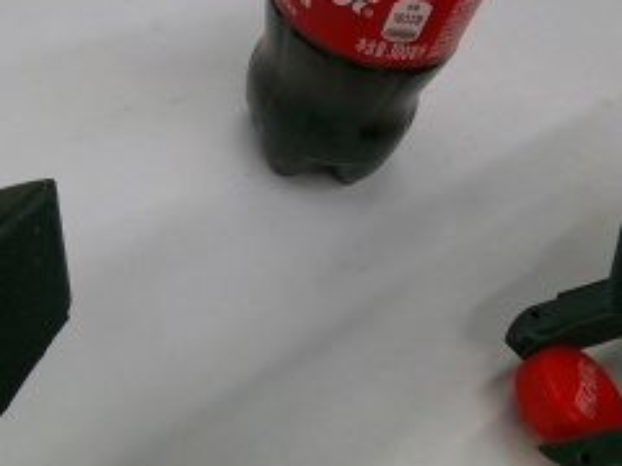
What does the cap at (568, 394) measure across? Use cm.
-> 2.8 cm
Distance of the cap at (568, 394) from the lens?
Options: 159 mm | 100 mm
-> 159 mm
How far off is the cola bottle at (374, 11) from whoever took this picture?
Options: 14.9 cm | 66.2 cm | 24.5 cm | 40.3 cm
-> 14.9 cm
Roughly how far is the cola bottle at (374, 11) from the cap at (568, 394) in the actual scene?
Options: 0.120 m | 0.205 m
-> 0.120 m
